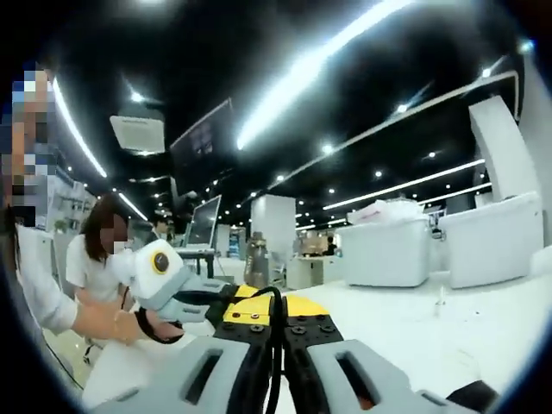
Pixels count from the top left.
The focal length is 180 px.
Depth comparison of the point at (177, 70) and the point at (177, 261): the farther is the point at (177, 70).
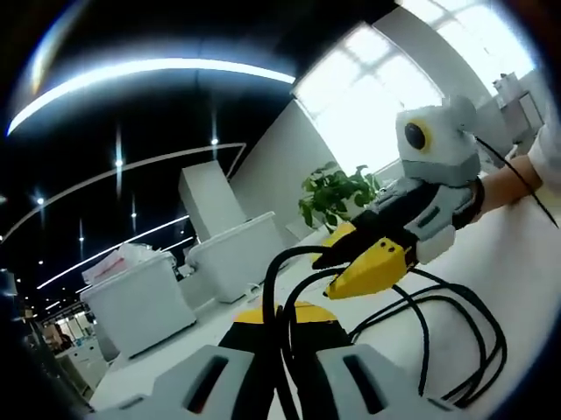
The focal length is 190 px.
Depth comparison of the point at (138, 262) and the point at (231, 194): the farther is the point at (231, 194).
